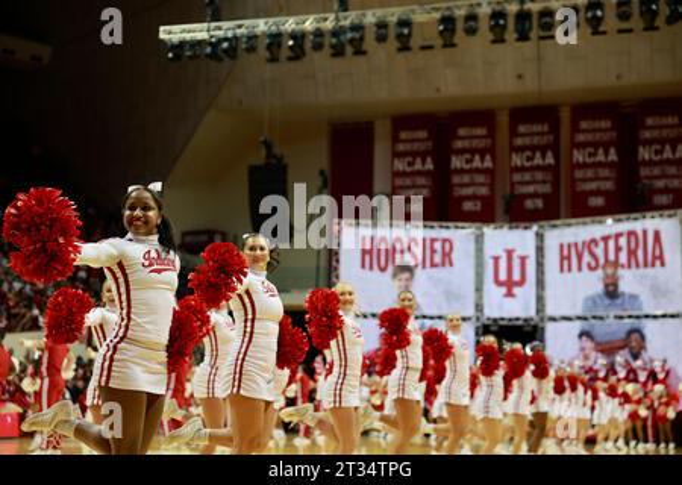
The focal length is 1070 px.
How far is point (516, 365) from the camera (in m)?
10.273
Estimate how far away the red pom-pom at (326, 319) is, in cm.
637.5
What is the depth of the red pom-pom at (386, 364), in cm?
782.8
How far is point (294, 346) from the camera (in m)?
6.160
